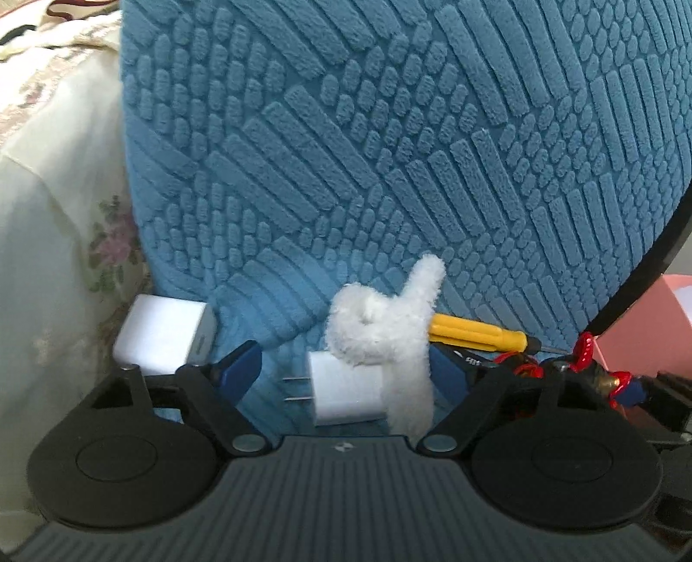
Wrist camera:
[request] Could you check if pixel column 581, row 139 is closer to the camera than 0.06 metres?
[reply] No.
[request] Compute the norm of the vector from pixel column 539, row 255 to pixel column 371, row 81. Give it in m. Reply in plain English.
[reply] About 0.145 metres, straight-line.
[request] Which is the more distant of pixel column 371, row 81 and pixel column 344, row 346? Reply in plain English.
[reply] That would be pixel column 344, row 346.
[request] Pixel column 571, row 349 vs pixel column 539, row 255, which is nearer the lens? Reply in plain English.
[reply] Pixel column 539, row 255 is nearer the lens.
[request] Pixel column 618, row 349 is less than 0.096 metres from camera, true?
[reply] No.
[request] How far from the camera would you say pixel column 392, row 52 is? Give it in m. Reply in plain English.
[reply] Depth: 0.108 metres.
